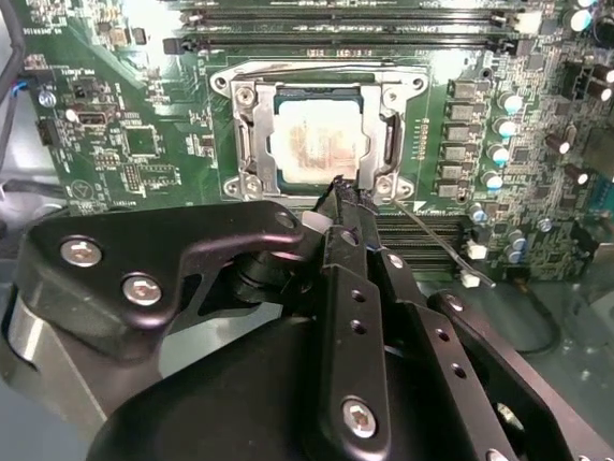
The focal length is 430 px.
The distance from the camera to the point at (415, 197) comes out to 232 mm.
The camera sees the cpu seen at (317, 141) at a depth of 210 mm.
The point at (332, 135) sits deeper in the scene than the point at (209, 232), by 117 mm.
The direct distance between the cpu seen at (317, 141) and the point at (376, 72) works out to 42 mm.
